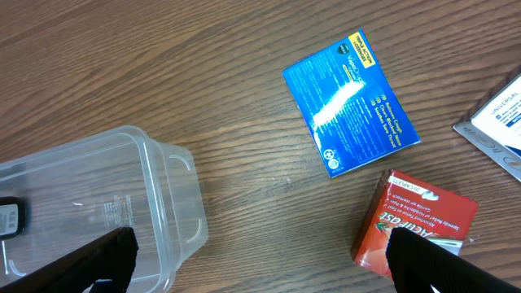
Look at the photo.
### The direction from the blue packet to the container at (111, 181) in the image: down or up?
down

### Which lateral side of the blue packet, as seen in the photo, are the fingertips on?
left

### The container at (111, 181) to the right of fingertips?
nope

